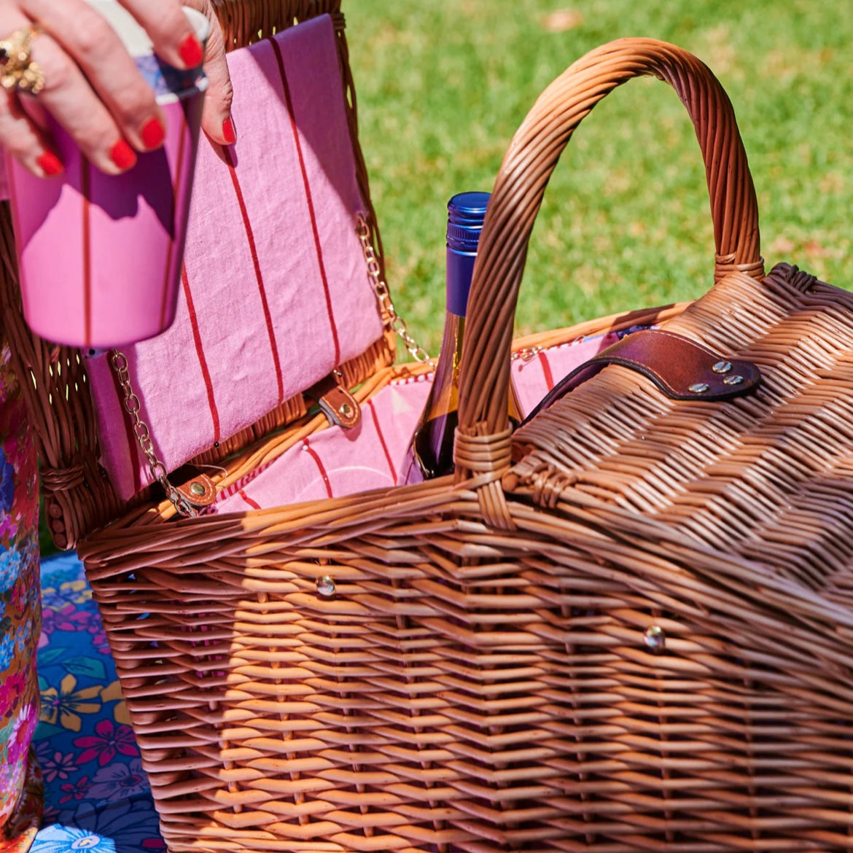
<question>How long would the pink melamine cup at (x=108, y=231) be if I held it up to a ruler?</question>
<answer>My estimate is 12.6 centimetres.</answer>
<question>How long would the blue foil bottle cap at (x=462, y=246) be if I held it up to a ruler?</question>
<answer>My estimate is 6.2 centimetres.</answer>
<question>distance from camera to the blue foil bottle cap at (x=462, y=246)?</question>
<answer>The blue foil bottle cap at (x=462, y=246) sits about 87.9 centimetres away.</answer>
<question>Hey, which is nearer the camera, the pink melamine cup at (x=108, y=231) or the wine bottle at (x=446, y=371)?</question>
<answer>It looks like the pink melamine cup is nearer.</answer>
